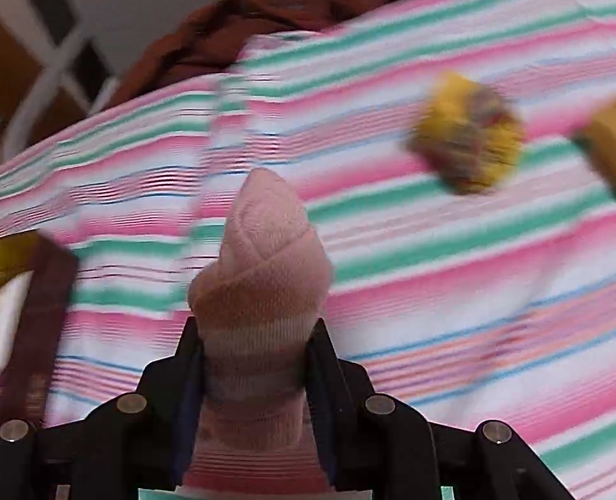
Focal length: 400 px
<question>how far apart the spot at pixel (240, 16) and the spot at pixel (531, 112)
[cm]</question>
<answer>48 cm.</answer>
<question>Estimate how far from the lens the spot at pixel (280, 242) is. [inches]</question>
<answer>4 in.</answer>
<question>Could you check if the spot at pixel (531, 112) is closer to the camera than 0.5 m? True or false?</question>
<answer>True.</answer>
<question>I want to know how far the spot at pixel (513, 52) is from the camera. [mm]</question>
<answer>270 mm.</answer>
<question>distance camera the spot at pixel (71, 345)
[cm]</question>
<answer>26 cm.</answer>
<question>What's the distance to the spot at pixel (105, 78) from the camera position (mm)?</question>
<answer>961 mm.</answer>
